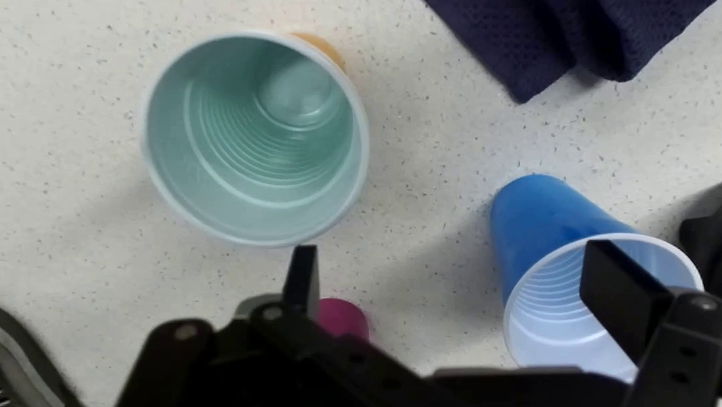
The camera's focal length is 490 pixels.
**Distance from camera: which is greater, the blue cup near (532, 216) or pixel (52, 391)?**
pixel (52, 391)

**Can you tell me which is farther away, the green cup near (253, 145) or the magenta cup near (341, 317)?**
magenta cup

**Would pixel (231, 108) be more than 0.1 m from the camera in this shot? (Y/N)**
Y

**How far from the camera would you say pixel (420, 71) is (m)? Leave out the unit.**
0.305

**What distance separates pixel (39, 26) from the camera (m)? Leave out the unit.**
0.300

